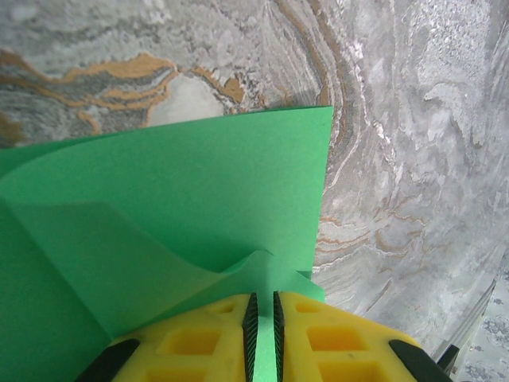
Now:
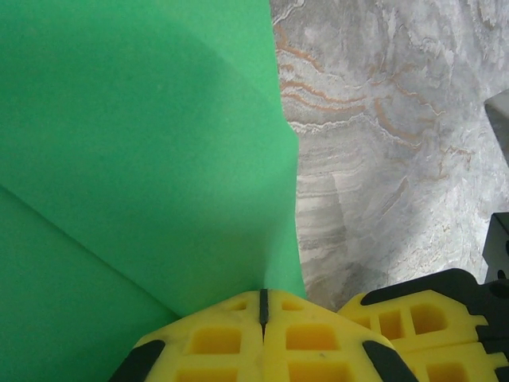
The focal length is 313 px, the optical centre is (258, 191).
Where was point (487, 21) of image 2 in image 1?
[477, 143]
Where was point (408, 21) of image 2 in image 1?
[412, 167]
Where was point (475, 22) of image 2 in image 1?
[467, 147]
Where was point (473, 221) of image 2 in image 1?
[441, 295]
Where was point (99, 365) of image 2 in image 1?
out of view
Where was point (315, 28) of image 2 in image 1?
[341, 197]
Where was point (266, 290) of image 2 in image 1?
on the gripper
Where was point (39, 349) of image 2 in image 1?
out of view
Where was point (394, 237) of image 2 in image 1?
hidden
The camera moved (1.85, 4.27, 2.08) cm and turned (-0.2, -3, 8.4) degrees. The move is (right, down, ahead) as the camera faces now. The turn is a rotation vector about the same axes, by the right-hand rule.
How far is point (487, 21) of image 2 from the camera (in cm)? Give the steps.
Match in image 1: (477, 143)
Lens distortion: small
Corrected for the turn = (477, 143) rotated by (0.2, 3, -8.4) degrees = (492, 106)
Shift in y = 106 - 21 = 85 px
Pixels from centre = 106 - 191 = -85 px
Depth = (focal length * move down - pixels from centre * move ahead) / shift = (313 * 4.27 - (-85) * 2.08) / 85 = (1336.51 - (-176.8)) / 85 = 1513.31 / 85 = 17.8 cm
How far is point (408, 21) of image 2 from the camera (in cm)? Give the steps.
Match in image 1: (412, 167)
Lens distortion: small
Corrected for the turn = (412, 167) rotated by (0.2, 3, -8.4) degrees = (427, 141)
Shift in y = 141 - 21 = 120 px
Pixels from centre = 141 - 191 = -50 px
Depth = (focal length * move down - pixels from centre * move ahead) / shift = (313 * 4.27 - (-50) * 2.08) / 120 = (1336.51 - (-104)) / 120 = 1440.51 / 120 = 12.0 cm
